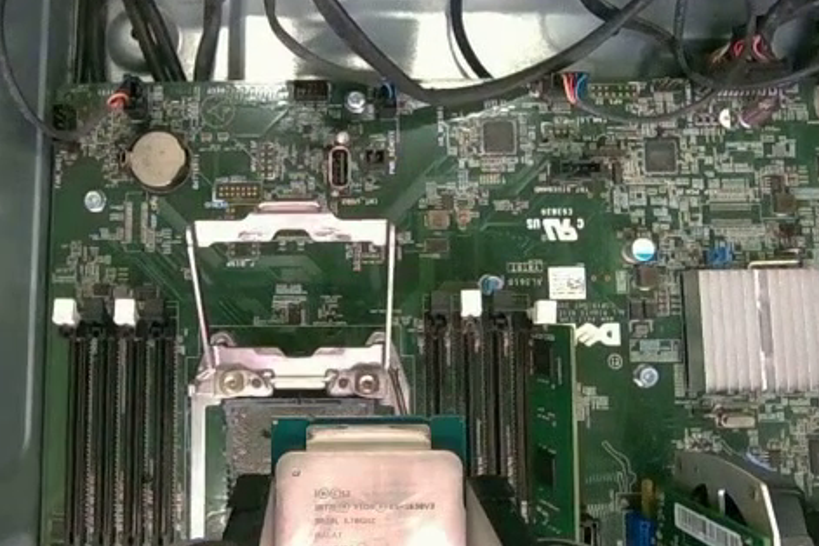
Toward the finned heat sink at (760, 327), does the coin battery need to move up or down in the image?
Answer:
down
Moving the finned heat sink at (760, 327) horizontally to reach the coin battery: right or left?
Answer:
left
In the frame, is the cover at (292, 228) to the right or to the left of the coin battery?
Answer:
right
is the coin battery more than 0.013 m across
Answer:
yes
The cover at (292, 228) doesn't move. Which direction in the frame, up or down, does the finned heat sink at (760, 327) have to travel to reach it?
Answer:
up
